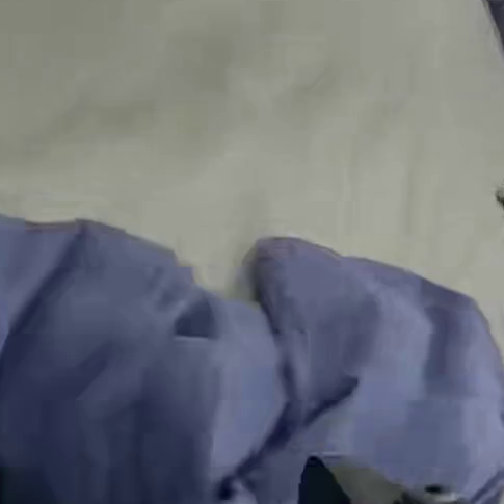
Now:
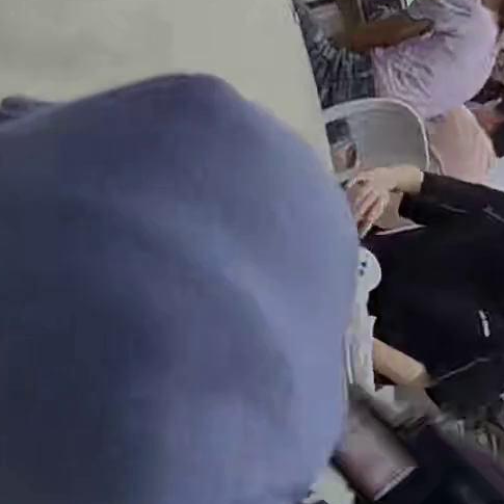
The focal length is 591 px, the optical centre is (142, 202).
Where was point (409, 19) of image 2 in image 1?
out of view
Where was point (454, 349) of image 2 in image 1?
out of view
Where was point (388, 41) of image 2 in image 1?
out of view
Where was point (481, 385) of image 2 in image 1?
out of view
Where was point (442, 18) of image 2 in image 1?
out of view
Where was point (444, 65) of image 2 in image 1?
out of view
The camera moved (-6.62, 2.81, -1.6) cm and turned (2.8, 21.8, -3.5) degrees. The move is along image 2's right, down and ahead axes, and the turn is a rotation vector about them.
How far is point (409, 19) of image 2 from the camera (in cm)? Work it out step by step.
In image 1: out of view, so can't triangulate
Depth by eye: about 146.3 cm
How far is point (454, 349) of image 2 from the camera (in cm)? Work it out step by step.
In image 1: out of view, so can't triangulate
Depth by eye: about 111.7 cm
